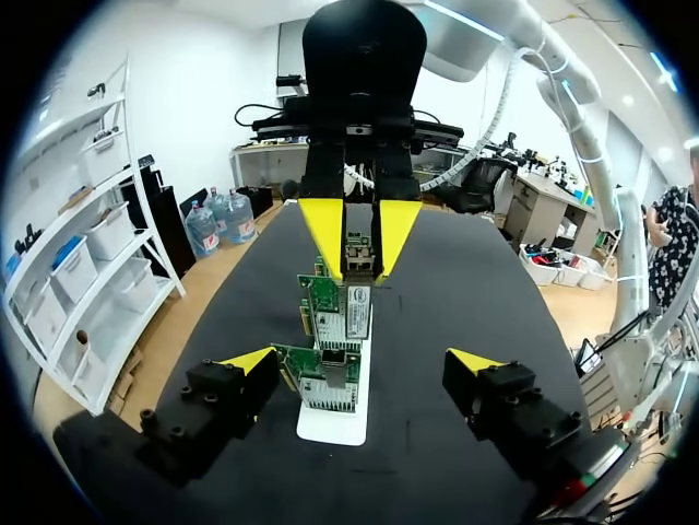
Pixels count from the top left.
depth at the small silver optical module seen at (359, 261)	104 millimeters
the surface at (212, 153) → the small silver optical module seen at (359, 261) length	2669 millimeters
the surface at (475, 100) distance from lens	2025 millimeters
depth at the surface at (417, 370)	289 millimeters
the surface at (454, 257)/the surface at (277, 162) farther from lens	the surface at (277, 162)
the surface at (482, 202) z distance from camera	1755 millimeters
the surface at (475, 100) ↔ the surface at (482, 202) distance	1584 millimeters
